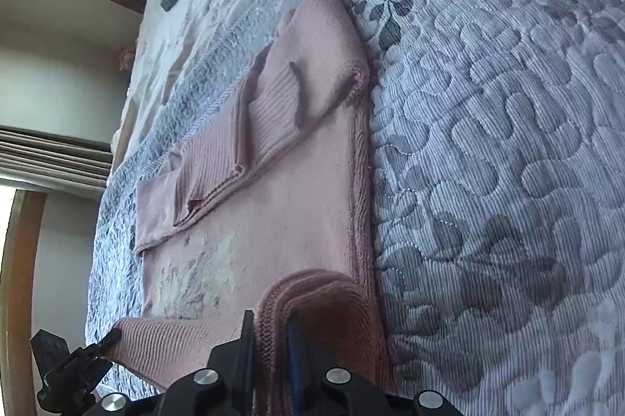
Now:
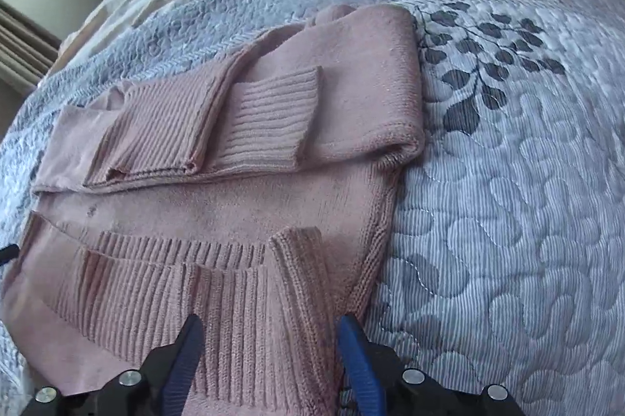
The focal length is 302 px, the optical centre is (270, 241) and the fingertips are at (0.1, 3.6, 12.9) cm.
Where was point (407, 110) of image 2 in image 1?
[347, 53]
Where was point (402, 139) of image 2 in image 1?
[348, 73]
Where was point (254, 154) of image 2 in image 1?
[274, 139]
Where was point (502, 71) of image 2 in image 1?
out of view
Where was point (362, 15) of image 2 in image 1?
[301, 10]
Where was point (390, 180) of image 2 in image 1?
[359, 104]
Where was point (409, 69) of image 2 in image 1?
[341, 26]
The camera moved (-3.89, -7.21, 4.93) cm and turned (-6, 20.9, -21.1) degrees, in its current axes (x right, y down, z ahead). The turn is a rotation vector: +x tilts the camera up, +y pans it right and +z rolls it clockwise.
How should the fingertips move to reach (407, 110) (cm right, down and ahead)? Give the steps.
Match in image 1: (347, 53)
Lens distortion: too large to triangulate
Depth by eye: about 15.3 cm
Right of the camera: about 8.1 cm
Down from the camera: about -7.8 cm
From the fingertips = (right, down, depth) - fingertips = (8.1, -7.8, 15.3) - (0.1, 3.6, 12.9) = (8.0, -11.4, 2.4) cm
Between the fingers? no
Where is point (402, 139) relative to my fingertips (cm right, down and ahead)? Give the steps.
Match in image 1: (348, 73)
Lens distortion: too large to triangulate
Depth by eye: about 14.9 cm
Right of the camera: about 7.3 cm
Down from the camera: about -5.7 cm
From the fingertips = (right, down, depth) - fingertips = (7.3, -5.7, 14.9) - (0.1, 3.6, 12.9) = (7.2, -9.3, 2.0) cm
Between the fingers? no
